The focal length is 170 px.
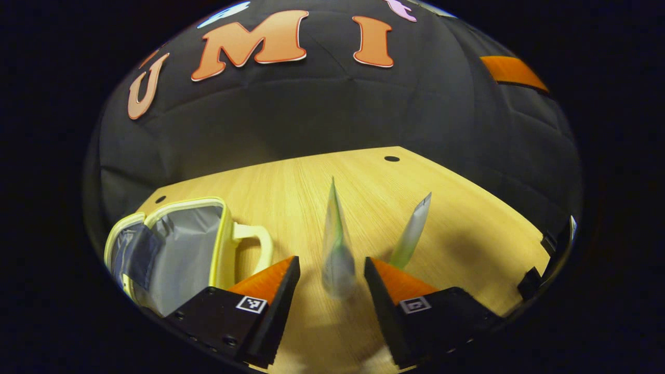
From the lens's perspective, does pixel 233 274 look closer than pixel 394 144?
Yes

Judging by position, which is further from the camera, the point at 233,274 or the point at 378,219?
the point at 378,219

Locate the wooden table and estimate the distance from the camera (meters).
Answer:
[457,208], 0.299 meters

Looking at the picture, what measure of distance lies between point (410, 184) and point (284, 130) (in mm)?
432

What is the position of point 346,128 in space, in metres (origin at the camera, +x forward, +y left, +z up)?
(0.557, -0.053, 0.255)

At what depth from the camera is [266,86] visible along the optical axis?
1.258 ft

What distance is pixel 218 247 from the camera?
15.3cm

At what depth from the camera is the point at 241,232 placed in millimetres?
220

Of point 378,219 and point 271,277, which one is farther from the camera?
point 378,219

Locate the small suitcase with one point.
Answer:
(171, 244)

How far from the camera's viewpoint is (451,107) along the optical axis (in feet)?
1.75

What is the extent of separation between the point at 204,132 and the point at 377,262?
626 millimetres

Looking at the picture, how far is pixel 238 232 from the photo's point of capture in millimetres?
220

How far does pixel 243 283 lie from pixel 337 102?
0.57 metres

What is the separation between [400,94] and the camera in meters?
0.49

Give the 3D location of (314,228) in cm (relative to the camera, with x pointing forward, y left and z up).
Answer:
(28.5, 3.2, -7.6)

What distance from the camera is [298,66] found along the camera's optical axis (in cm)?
36.7

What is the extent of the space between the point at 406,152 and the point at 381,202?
0.38 m

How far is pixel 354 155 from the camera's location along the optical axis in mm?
584
